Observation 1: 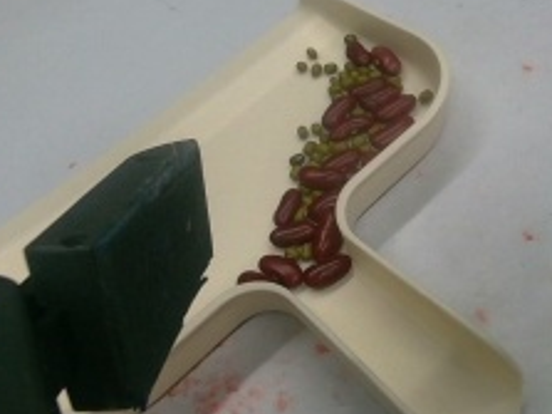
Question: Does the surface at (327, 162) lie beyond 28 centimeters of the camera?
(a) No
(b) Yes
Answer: (a) No

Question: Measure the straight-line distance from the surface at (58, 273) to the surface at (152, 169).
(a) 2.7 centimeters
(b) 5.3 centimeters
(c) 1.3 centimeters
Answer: (a) 2.7 centimeters

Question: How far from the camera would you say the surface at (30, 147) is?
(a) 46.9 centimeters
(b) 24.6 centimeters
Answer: (b) 24.6 centimeters

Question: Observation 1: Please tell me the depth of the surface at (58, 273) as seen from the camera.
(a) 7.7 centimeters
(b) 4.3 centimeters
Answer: (a) 7.7 centimeters

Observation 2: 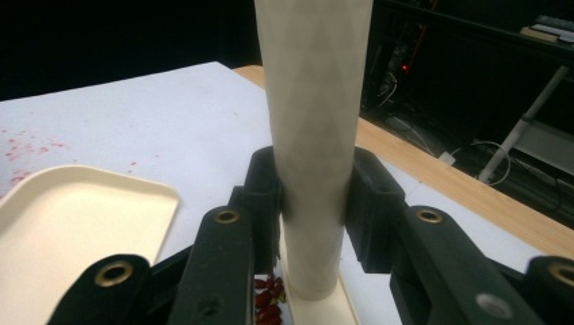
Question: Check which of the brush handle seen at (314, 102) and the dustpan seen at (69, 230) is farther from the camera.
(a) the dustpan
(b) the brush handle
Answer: (a) the dustpan

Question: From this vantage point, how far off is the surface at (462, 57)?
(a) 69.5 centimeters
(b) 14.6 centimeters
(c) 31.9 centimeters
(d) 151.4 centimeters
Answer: (d) 151.4 centimeters

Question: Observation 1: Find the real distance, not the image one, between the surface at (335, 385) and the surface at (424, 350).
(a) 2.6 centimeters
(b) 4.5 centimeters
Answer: (a) 2.6 centimeters

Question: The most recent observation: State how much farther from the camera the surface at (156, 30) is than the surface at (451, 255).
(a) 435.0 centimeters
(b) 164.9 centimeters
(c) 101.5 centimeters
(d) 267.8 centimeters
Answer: (c) 101.5 centimeters

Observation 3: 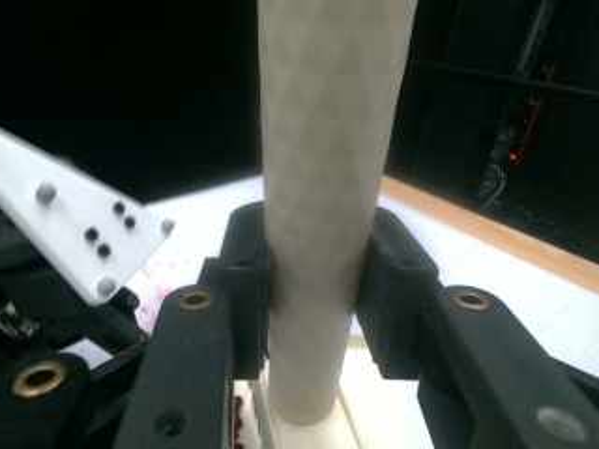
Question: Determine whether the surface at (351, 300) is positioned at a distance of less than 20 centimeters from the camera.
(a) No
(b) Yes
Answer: (b) Yes

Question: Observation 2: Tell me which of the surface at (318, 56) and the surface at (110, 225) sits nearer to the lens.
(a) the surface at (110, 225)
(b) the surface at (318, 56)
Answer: (b) the surface at (318, 56)

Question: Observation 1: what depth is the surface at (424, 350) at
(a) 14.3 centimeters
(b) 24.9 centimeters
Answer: (a) 14.3 centimeters

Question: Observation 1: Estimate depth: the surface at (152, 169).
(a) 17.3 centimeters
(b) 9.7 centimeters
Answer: (b) 9.7 centimeters

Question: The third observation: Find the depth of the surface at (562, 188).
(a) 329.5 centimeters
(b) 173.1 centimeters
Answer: (b) 173.1 centimeters

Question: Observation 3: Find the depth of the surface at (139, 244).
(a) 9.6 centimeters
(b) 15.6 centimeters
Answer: (b) 15.6 centimeters

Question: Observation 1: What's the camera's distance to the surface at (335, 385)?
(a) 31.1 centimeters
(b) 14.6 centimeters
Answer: (b) 14.6 centimeters

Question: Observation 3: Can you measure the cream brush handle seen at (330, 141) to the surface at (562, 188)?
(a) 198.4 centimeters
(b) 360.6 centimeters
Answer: (a) 198.4 centimeters

